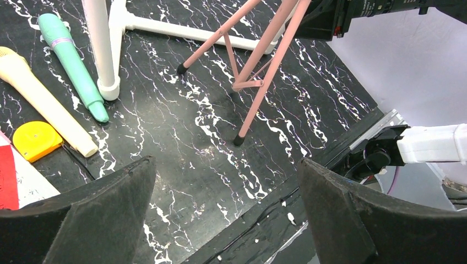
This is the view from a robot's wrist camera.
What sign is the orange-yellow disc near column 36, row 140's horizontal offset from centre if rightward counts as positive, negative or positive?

negative

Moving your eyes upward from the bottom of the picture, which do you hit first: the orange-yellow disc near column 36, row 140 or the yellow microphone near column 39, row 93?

the orange-yellow disc

